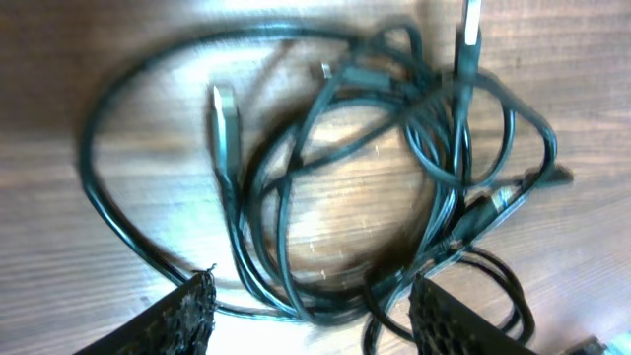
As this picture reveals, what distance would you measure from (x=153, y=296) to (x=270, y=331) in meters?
0.072

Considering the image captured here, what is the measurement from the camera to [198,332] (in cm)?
8.4

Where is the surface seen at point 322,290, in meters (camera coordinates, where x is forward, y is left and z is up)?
(0.182, -0.004, -0.064)

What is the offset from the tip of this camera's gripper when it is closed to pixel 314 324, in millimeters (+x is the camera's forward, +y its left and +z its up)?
(100, 0, -56)

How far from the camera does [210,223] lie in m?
0.133

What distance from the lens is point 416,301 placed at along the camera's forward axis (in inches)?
3.53

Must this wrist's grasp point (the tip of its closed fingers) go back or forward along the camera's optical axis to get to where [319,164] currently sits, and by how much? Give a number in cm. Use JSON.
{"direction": "forward", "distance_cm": 4.1}

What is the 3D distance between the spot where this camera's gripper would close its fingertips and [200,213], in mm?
60

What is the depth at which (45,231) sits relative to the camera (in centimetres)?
10.9

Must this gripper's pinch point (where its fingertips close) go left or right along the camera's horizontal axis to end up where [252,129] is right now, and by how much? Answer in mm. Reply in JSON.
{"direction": "left", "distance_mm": 23}

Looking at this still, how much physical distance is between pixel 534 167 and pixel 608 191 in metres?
0.125

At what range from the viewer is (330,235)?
164 mm

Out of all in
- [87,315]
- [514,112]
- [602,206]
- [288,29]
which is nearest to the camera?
[288,29]

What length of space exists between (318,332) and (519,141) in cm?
16.9

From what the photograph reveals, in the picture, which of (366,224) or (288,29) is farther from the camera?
(366,224)

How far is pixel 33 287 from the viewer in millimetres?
116

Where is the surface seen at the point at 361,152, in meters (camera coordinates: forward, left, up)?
(0.147, -0.021, 0.012)

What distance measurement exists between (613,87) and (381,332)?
0.224 metres

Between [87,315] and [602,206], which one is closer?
[87,315]

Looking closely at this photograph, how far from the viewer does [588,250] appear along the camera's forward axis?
319 millimetres

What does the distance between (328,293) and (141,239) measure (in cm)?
10.5

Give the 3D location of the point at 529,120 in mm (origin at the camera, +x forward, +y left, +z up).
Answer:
(179, -121, 33)

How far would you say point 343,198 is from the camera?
0.155 meters

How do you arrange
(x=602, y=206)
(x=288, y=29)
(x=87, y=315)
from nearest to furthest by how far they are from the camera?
(x=288, y=29) < (x=87, y=315) < (x=602, y=206)

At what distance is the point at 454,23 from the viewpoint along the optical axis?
0.440ft

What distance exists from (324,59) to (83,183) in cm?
9.4

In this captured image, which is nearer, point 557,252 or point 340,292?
point 340,292
